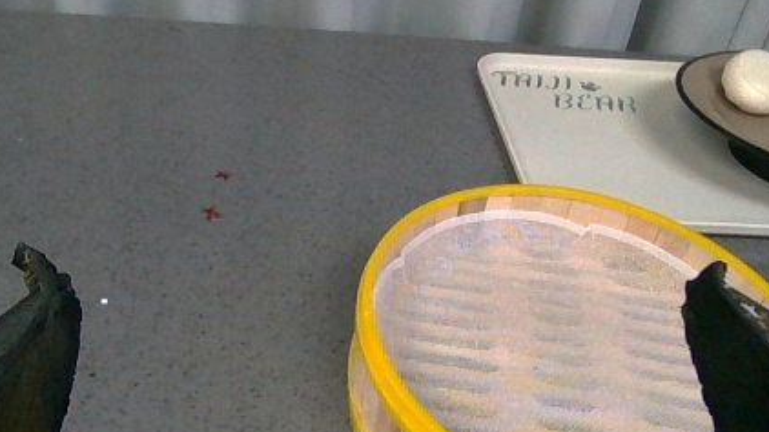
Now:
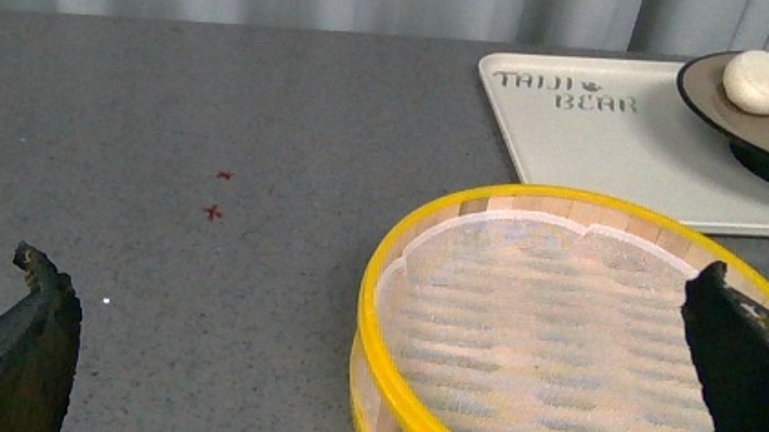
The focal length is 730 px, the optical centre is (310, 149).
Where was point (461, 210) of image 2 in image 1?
[460, 210]
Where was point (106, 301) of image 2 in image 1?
[104, 302]
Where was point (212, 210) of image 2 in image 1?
[210, 210]
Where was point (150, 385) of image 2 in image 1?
[148, 386]
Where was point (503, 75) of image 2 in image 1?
[502, 75]
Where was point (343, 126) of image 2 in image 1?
[341, 126]
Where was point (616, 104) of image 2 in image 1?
[615, 104]
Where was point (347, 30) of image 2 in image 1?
[345, 29]
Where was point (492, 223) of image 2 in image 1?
[491, 223]
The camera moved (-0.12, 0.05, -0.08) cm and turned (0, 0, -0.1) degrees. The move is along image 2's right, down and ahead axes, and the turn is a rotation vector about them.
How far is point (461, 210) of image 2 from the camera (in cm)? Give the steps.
Match in image 1: (460, 210)
Lens distortion: small
With the camera's turn undone = (460, 210) rotated by (0, 0, 0.1) degrees = (460, 210)
Shift in x = 460 - 461 = -1 px, too small to triangulate
Depth by eye ≈ 42.9 cm
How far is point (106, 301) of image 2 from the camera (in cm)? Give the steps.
Match in image 1: (104, 302)
Lens distortion: small
With the camera's turn undone = (104, 302) rotated by (0, 0, 0.1) degrees = (104, 302)
Shift in x = 104 - 106 = -2 px, too small to triangulate
Depth by eye ≈ 42.4 cm
